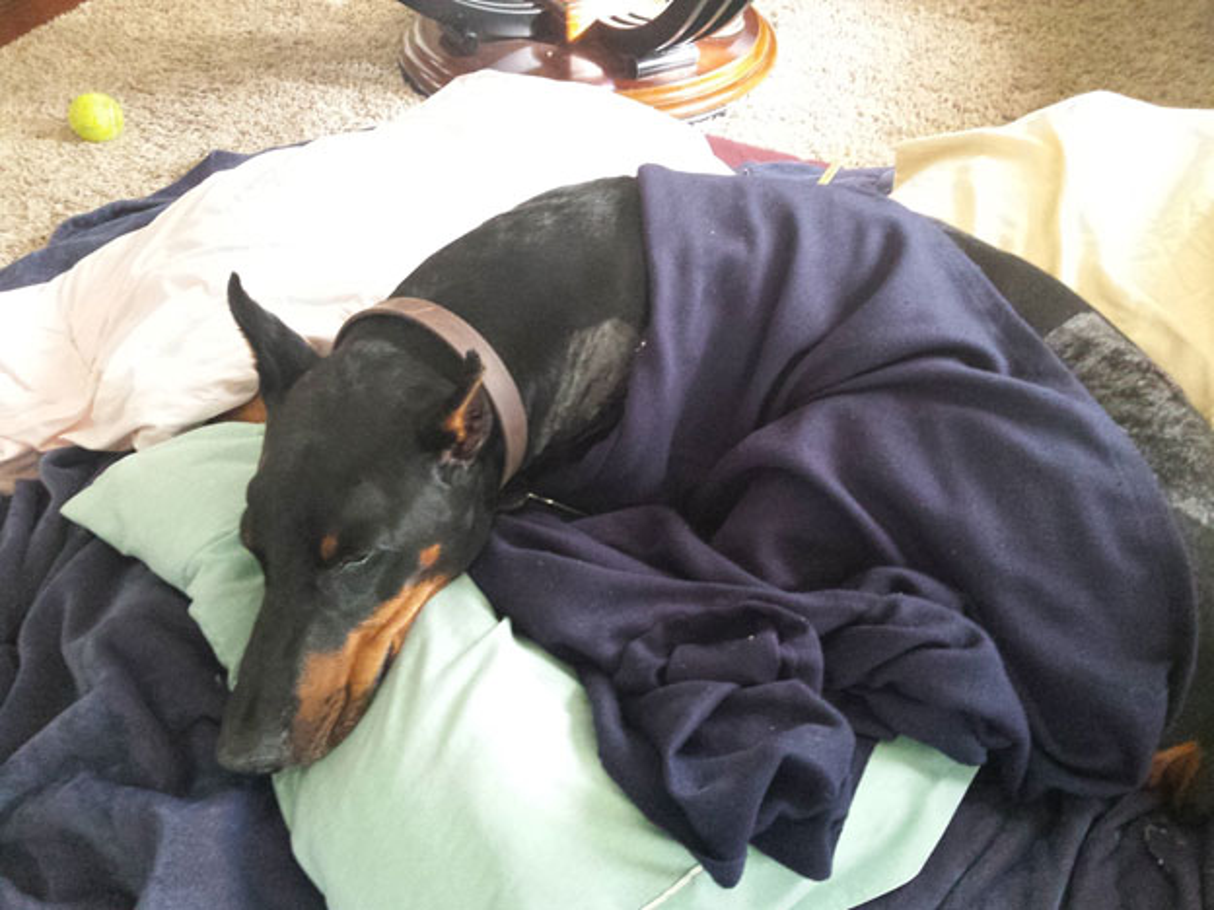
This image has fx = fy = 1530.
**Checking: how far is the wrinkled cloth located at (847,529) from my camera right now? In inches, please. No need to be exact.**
About 48 inches.

